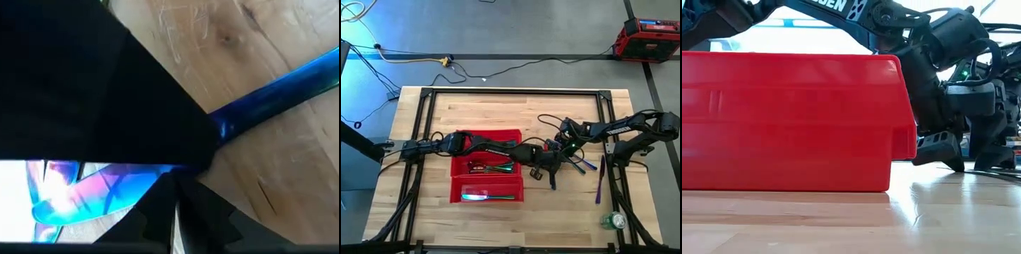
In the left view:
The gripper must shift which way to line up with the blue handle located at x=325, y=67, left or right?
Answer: right
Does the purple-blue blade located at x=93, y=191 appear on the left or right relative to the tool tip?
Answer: left
